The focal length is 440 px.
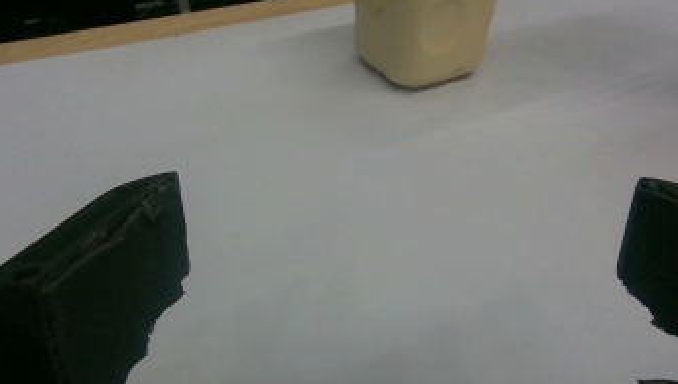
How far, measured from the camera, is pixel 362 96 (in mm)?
315

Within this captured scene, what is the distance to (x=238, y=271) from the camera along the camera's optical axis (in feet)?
0.683

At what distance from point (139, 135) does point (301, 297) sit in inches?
6.39

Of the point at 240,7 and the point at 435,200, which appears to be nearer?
the point at 435,200

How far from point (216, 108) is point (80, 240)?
0.253 metres

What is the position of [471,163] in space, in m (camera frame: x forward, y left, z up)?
(0.261, -0.080, 0.017)

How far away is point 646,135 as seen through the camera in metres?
0.282

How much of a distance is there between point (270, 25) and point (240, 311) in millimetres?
296

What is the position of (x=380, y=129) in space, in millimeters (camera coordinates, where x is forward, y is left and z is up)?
(286, -27, 41)

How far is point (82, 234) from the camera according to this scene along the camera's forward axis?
0.218ft

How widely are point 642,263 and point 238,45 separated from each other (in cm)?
35.4

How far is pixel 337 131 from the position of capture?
28.5 cm

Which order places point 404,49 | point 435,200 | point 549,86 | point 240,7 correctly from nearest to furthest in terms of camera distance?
point 435,200 → point 404,49 → point 549,86 → point 240,7

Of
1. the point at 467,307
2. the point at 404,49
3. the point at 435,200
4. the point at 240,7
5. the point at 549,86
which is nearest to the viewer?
the point at 467,307

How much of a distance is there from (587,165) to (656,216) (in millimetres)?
205

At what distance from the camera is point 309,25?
1.331 ft

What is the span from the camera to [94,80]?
13.12 inches

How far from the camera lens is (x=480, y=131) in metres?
0.285

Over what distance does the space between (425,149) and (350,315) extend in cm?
12.3

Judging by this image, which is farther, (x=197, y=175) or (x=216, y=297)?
(x=197, y=175)

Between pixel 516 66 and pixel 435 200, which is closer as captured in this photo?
pixel 435 200

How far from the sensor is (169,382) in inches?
6.76

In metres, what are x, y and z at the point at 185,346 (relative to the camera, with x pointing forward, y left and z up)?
(0.182, 0.061, -0.062)
